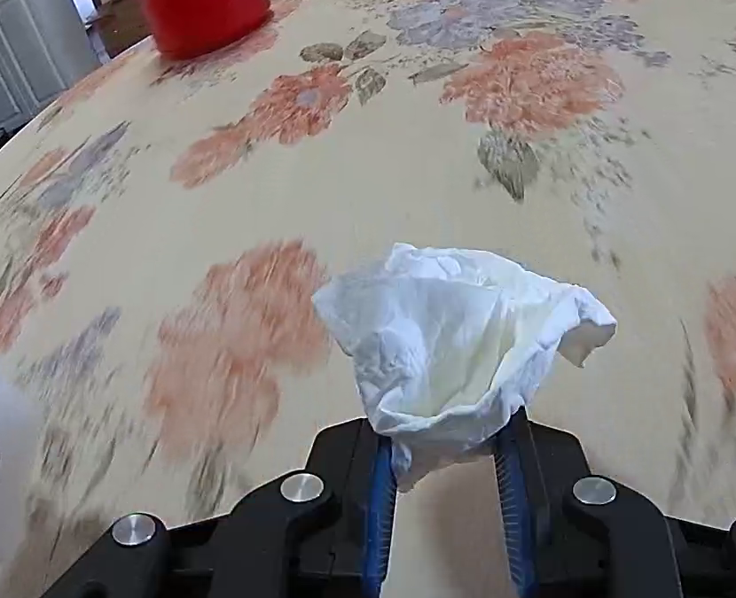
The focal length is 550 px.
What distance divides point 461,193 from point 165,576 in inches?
8.55

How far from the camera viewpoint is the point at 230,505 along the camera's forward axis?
0.583 ft

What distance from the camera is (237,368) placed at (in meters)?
0.218

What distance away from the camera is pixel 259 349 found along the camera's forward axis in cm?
22.2

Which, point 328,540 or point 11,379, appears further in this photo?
point 11,379

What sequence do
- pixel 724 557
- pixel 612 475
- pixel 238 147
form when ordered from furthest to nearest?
pixel 238 147 > pixel 612 475 > pixel 724 557

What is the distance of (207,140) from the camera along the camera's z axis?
14.19 inches

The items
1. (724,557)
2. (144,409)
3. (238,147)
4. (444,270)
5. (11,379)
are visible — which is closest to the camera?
(724,557)

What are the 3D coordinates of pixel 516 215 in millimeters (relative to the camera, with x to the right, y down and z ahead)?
(65, -37, 233)

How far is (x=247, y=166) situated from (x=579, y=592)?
30.1 cm

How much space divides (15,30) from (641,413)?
3.331 metres

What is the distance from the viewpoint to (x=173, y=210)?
1.022ft

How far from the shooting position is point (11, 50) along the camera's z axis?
7.817ft

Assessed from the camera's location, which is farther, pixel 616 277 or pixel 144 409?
pixel 144 409

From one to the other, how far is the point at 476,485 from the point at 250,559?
10.7 cm

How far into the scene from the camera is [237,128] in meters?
0.360

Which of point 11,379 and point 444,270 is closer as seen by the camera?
point 444,270

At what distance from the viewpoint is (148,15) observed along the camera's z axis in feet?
1.582

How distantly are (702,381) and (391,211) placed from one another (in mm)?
158

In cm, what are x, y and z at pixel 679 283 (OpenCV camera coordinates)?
(11.8, -0.4, 18.4)

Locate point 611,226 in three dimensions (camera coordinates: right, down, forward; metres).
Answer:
(0.102, -0.030, 0.213)

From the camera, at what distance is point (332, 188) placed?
0.282 meters

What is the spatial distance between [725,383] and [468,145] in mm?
178
